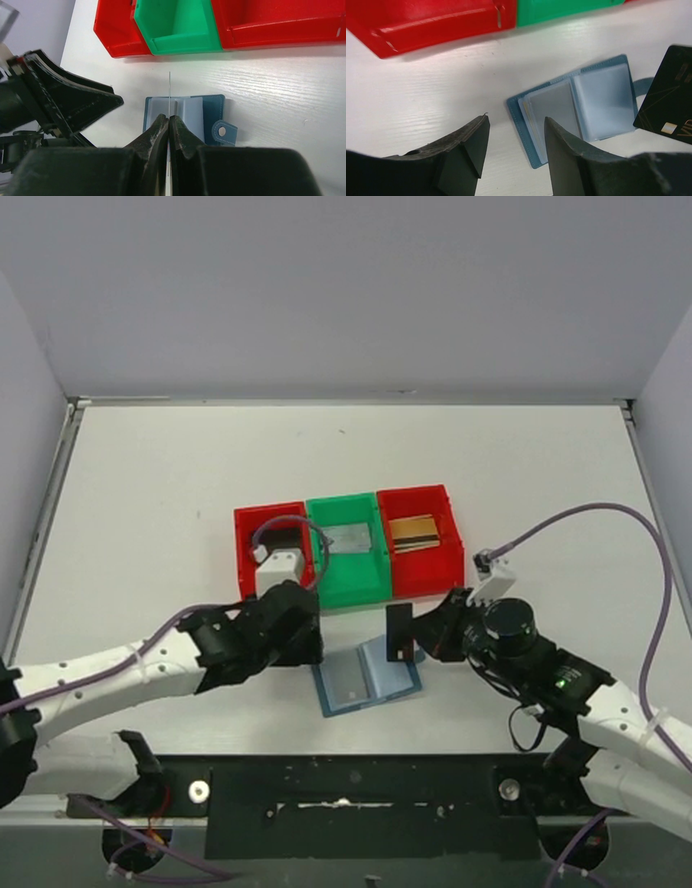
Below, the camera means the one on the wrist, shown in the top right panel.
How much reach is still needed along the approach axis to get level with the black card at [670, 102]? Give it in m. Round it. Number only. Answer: 0.03
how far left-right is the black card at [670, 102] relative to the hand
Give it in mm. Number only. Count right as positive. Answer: 160
